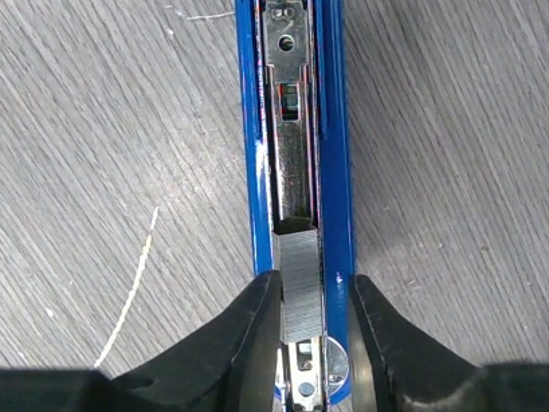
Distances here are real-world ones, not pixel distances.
direct distance the spot at [291, 20]–the spot at [320, 384]: 4 inches
direct distance the spot at [541, 324]–the spot at [281, 55]: 5 inches
further back: the spot at [320, 384] or the spot at [2, 161]: the spot at [2, 161]
nearest to cam (the spot at [291, 20]|the spot at [541, 324]): the spot at [291, 20]
